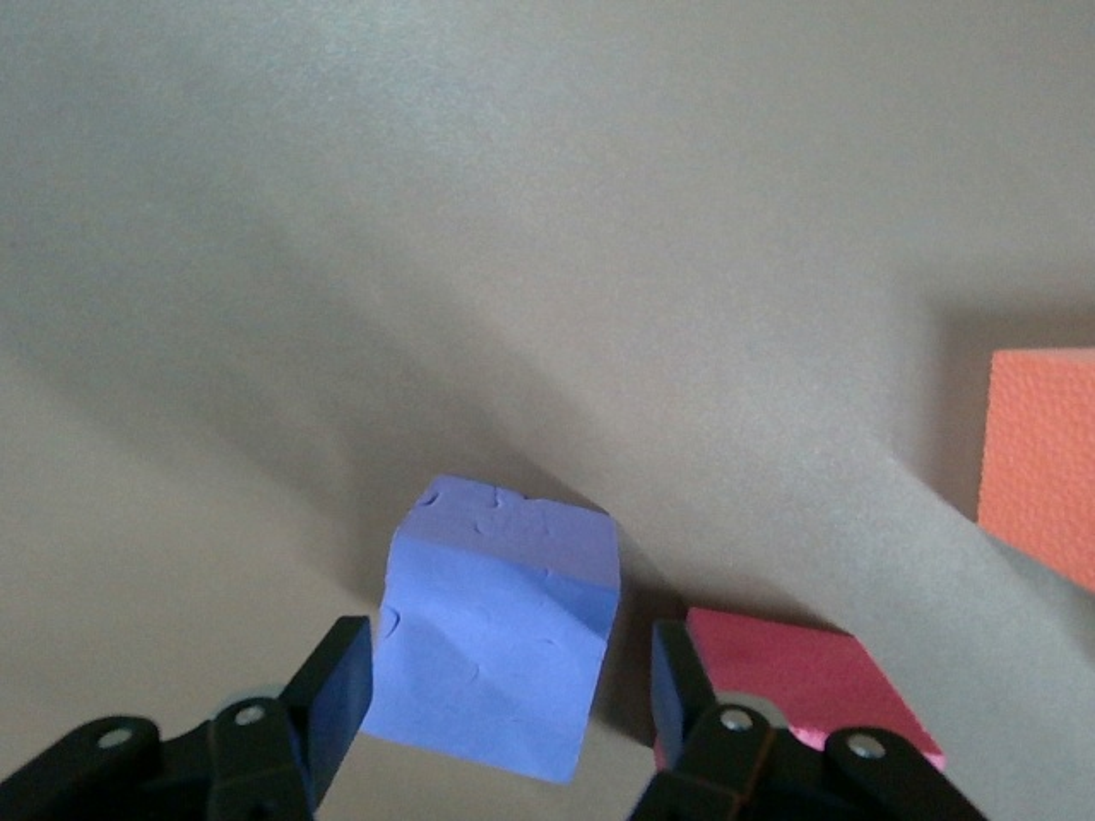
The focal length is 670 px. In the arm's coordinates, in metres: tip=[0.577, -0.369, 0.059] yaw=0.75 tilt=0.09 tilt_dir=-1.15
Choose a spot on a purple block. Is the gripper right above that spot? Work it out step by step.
Purple block: at (503, 580)
Where the gripper would land: (512, 661)
Gap right in the picture ≈ -0.001 m
Gap up in the picture ≈ 0.021 m
Picture right, in the arm's axes = (cos(yaw), sin(yaw)) = (cos(0.75), sin(0.75)) = (0.732, 0.682)
Picture up, in the arm's axes = (-sin(yaw), cos(yaw)) = (-0.682, 0.732)
Move = gap right × picture right + gap up × picture up = -0.001 × (0.732, 0.682) + 0.021 × (-0.682, 0.732) = (-0.015, 0.015) m
Target = tip + move = (0.577, -0.369) + (-0.015, 0.015) = (0.562, -0.354) m
Length of the move = √((-0.015)² + 0.015²) = 0.021 m
Lined up (within 0.02 m)? 0.021 ≥ 0.02, so no
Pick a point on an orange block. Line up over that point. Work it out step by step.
Orange block: at (1035, 505)
Where the gripper would land: (512, 661)
Gap right in the picture ≈ 0.150 m
Gap up in the picture ≈ 0.029 m
Picture right, in the arm's axes = (cos(yaw), sin(yaw)) = (cos(0.75), sin(0.75)) = (0.732, 0.682)
Picture up, in the arm's axes = (-sin(yaw), cos(yaw)) = (-0.682, 0.732)
Move = gap right × picture right + gap up × picture up = 0.150 × (0.732, 0.682) + 0.029 × (-0.682, 0.732) = (0.090, 0.124) m
Target = tip + move = (0.577, -0.369) + (0.090, 0.124) = (0.667, -0.245) m
Length of the move = √(0.090² + 0.124²) = 0.153 m
Lined up before moving (within 0.02 m)? 0.153 ≥ 0.02, so no
